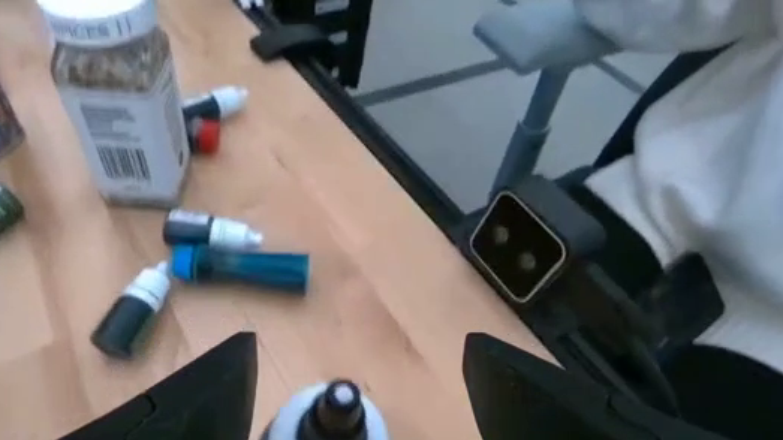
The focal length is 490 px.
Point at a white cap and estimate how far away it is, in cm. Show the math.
Pixel: (92, 23)
Edge pixels: (48, 23), (156, 23)
Apparent size = 156 - 48 = 108 px
Actual size ~ 4.0 cm
Depth = focal length * actual size / apparent size = 490 * 4.0 / 108 = 18.1 cm
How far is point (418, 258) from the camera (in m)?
0.260
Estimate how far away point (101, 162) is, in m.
0.239
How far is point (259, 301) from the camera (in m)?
0.236
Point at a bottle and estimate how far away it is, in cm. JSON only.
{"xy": [111, 65], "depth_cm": 19.4}
